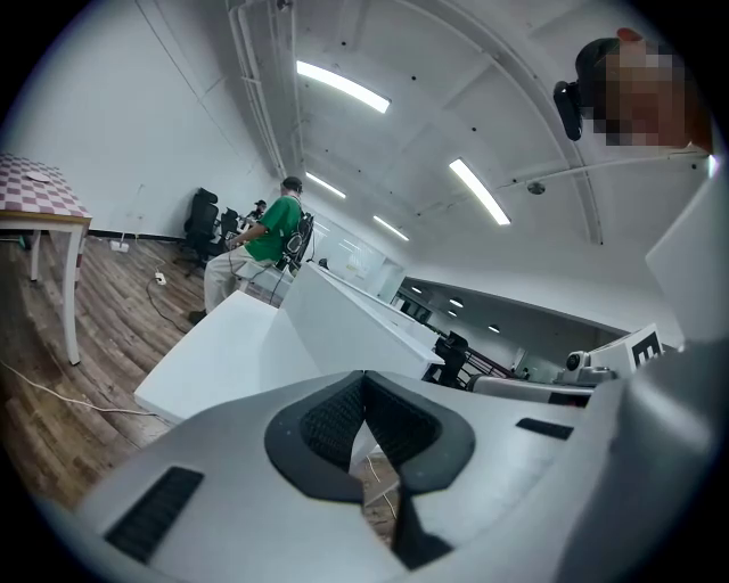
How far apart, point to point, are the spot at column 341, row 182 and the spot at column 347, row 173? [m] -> 0.51m
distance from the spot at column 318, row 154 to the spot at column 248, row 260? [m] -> 4.72m
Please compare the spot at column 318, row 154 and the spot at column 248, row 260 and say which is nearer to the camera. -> the spot at column 248, row 260
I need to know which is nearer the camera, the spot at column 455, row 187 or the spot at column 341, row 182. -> the spot at column 455, row 187
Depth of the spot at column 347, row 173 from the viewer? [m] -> 4.51m
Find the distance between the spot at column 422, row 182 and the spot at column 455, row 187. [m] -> 0.80m
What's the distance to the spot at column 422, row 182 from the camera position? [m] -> 3.51m
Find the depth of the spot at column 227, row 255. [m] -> 1.16m
